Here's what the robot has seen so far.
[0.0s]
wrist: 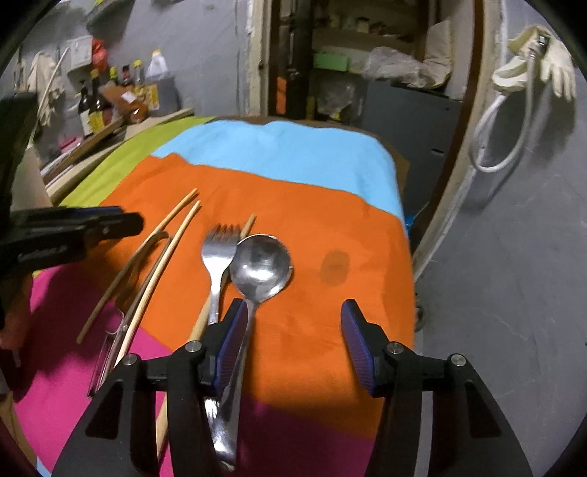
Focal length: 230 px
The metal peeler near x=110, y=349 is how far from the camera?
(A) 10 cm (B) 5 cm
A
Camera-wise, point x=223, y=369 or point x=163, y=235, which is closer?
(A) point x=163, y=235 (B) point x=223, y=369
B
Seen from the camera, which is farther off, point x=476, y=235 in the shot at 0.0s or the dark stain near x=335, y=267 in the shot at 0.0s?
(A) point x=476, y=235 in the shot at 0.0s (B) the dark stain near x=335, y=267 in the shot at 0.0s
A
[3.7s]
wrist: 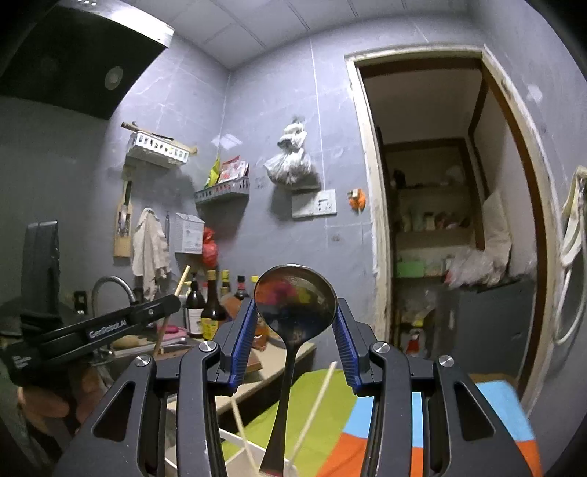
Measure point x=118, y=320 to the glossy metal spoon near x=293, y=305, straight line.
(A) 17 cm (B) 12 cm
B
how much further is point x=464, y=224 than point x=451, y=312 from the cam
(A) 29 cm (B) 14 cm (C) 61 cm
C
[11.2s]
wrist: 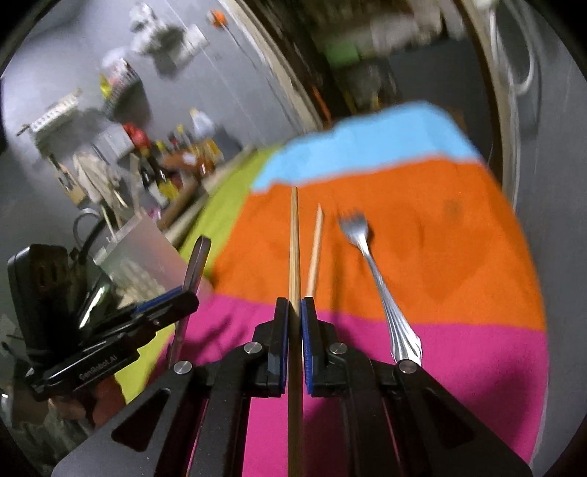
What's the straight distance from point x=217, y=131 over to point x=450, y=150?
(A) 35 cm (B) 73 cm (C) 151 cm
B
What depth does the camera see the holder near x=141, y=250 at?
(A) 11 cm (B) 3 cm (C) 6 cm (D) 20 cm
D
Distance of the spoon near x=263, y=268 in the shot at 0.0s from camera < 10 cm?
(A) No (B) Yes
A
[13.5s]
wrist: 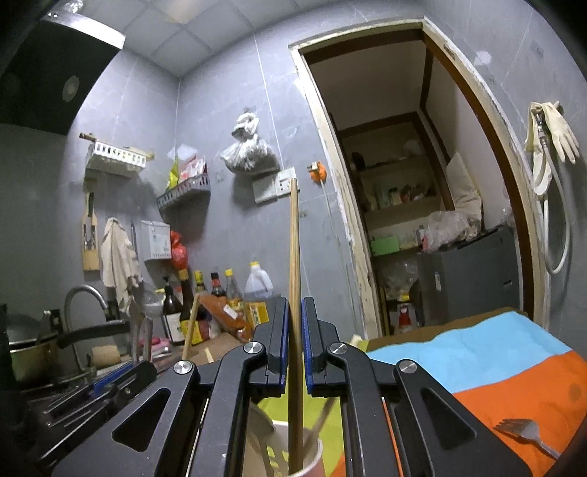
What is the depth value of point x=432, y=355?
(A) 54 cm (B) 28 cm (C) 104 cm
B
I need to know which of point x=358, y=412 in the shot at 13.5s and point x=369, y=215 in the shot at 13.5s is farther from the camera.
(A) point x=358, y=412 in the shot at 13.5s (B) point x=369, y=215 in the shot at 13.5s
B
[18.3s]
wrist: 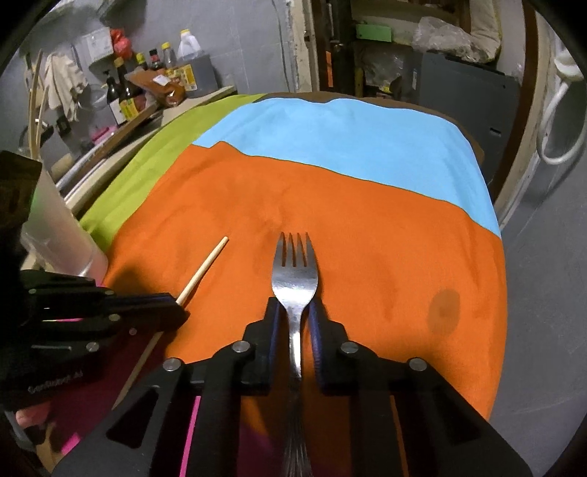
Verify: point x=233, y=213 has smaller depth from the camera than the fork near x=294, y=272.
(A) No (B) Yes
A
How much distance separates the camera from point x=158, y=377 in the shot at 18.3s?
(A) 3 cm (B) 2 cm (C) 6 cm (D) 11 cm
C
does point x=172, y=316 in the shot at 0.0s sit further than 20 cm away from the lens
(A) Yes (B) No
B
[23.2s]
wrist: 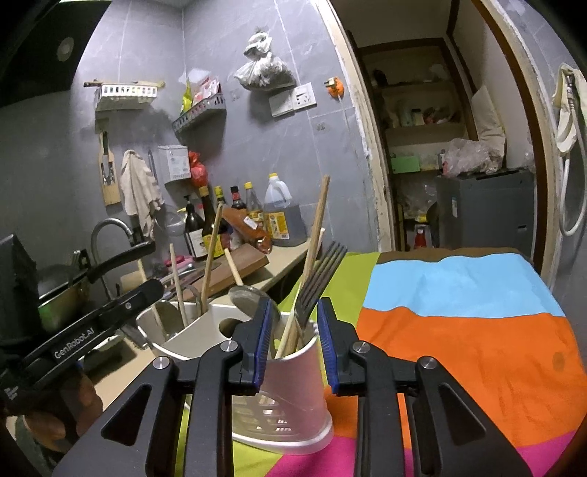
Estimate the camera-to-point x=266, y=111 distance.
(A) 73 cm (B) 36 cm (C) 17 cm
A
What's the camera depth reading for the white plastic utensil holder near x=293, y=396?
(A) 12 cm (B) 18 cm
A
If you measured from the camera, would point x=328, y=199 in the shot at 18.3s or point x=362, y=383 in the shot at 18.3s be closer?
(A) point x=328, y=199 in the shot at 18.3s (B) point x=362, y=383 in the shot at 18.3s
B
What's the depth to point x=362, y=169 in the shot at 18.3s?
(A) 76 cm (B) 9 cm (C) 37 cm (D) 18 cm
D
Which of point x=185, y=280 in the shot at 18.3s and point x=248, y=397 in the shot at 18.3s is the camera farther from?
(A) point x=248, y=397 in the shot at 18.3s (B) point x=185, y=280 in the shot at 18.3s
B
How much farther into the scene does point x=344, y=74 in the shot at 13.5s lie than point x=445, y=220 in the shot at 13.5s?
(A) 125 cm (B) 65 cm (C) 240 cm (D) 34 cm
D
